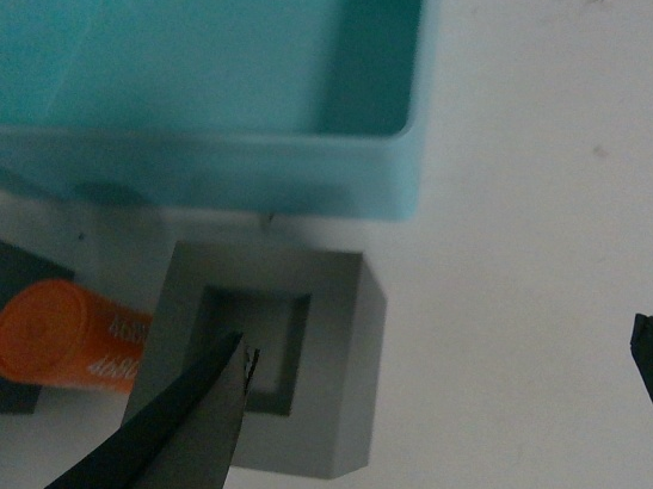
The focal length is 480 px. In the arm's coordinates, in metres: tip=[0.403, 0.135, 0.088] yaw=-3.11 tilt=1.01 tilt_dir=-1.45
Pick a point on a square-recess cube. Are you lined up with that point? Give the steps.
Square-recess cube: pixel (269, 354)
Going straight down, the gripper lands at: (440, 419)
Error right in the image ≈ -0.073 m
Error up in the image ≈ 0.021 m
Image right, in the arm's axes = (cos(yaw), sin(yaw)) = (cos(-3.11), sin(-3.11)) = (-1.000, -0.032)
Image up, in the arm's axes = (-sin(yaw), cos(yaw)) = (0.032, -1.000)
Move = error right × image right + error up × image up = -0.073 × (-1.000, -0.032) + 0.021 × (0.032, -1.000) = (0.074, -0.019) m
Target = tip + move = (0.403, 0.135) + (0.074, -0.019) = (0.477, 0.116) m
Distance to move = √(0.074² + (-0.019)²) = 0.076 m
Lined up (within 0.02 m)? 0.076 ≥ 0.02, so no
